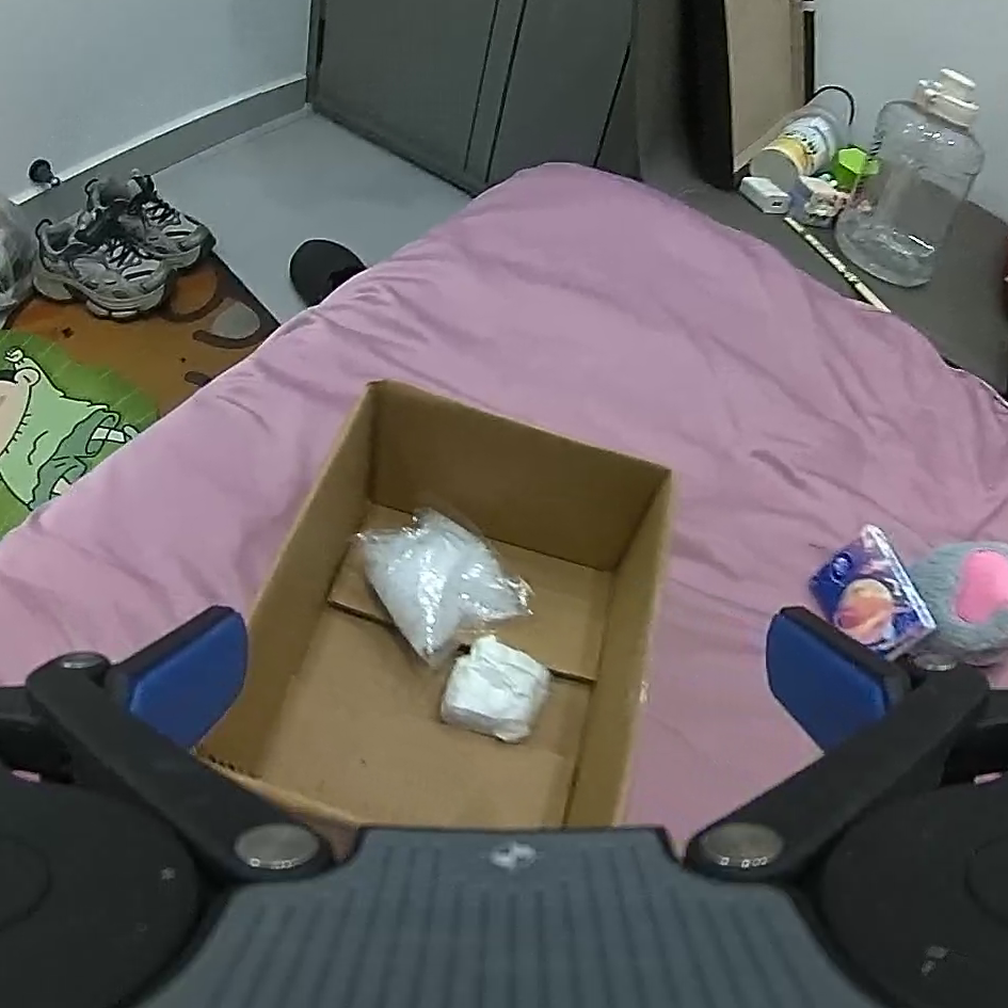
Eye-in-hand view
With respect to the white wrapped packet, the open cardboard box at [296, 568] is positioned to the left in the frame.
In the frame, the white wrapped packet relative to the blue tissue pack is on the left.
